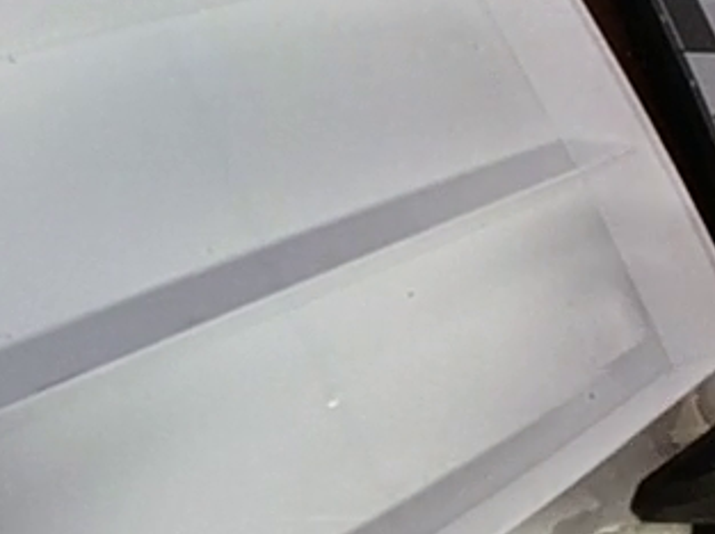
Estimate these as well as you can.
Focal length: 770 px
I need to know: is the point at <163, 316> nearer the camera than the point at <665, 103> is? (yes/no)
yes

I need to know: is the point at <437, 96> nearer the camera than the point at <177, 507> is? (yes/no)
no

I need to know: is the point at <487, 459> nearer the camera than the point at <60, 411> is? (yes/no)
no

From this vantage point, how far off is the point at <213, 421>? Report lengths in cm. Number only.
19.9

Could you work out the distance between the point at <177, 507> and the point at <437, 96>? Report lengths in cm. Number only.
16.2

